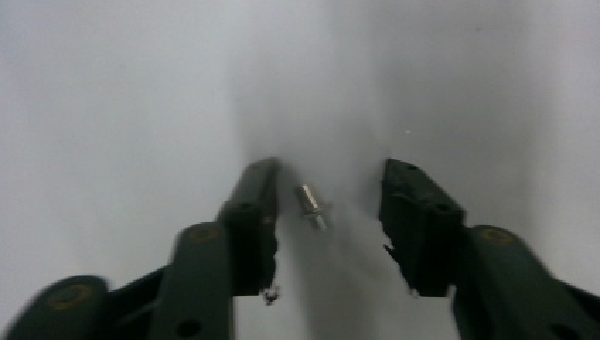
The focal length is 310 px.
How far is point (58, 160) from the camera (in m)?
0.110
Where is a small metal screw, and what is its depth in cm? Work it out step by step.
Location: (316, 208)
Endpoints: (298, 187), (327, 225)
Span in the image = √((327 − 298)² + (225 − 187)²) = 48 px
Real span ≈ 1.8 cm
Distance from the camera = focal length × real span / span in the image = 310 × 1.8 / 48 = 11.6 cm
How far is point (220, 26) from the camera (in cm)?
9.7
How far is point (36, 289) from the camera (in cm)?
12.4
